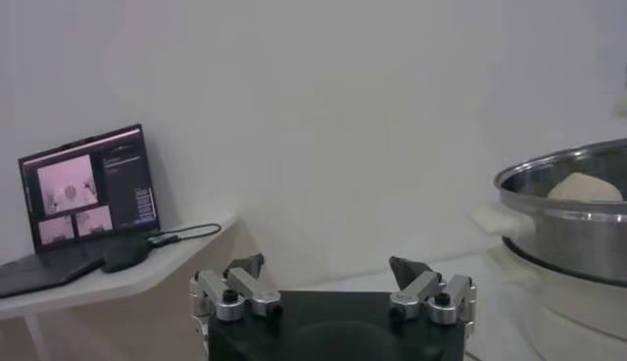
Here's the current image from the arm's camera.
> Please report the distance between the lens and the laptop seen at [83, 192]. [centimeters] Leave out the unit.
77.5
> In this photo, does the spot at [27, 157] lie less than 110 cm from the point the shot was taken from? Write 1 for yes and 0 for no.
1
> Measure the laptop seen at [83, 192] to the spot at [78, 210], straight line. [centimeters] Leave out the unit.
4.5
